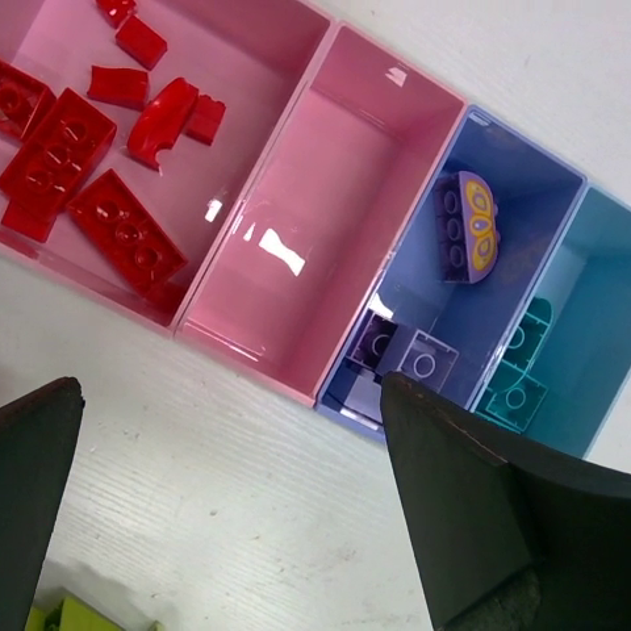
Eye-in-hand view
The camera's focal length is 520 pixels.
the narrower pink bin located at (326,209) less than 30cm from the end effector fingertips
Yes.
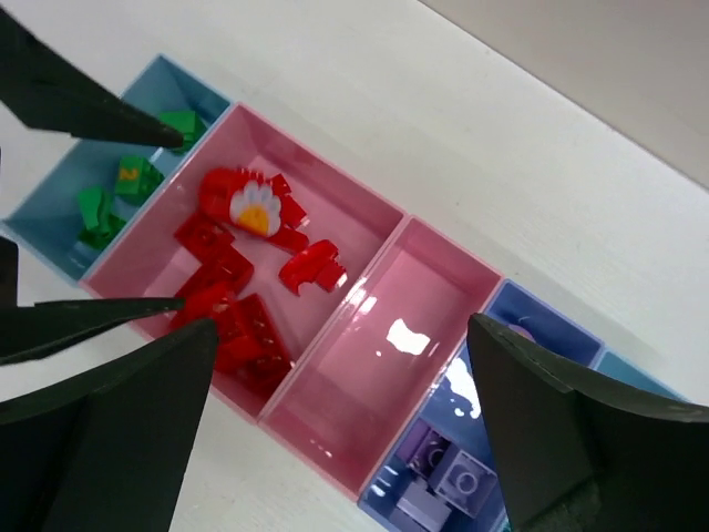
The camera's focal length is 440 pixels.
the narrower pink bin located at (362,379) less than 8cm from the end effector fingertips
No.
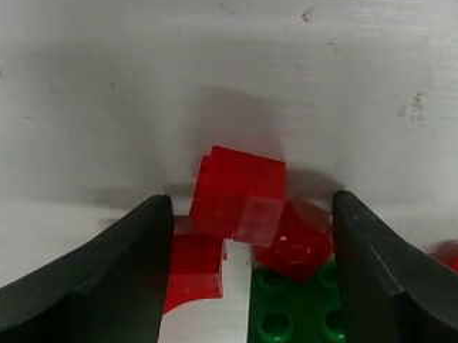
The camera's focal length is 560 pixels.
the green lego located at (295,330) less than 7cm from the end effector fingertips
Yes.
